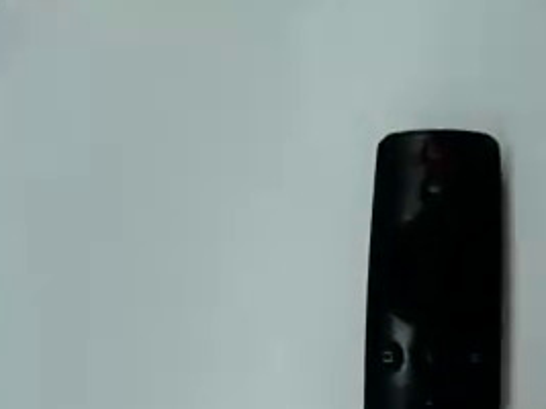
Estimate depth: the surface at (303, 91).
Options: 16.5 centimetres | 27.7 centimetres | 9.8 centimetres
16.5 centimetres
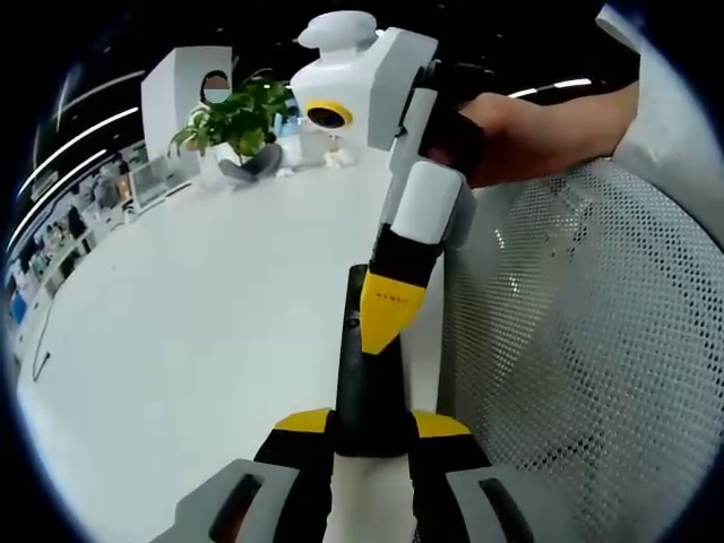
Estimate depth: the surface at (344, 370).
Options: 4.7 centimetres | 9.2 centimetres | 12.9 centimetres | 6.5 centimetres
12.9 centimetres
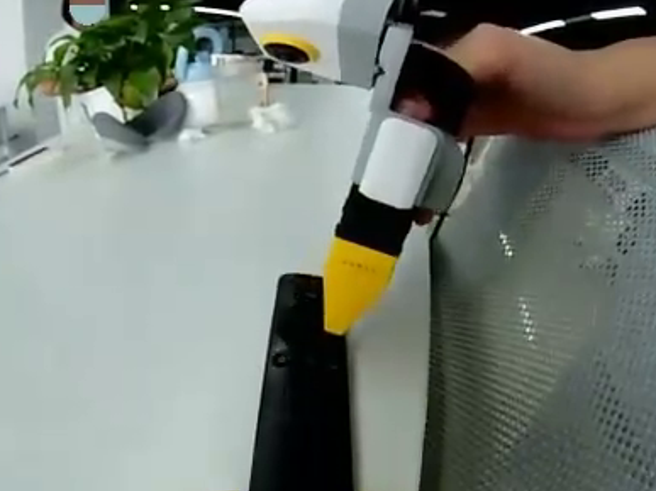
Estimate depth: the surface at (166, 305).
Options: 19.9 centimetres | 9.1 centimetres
19.9 centimetres
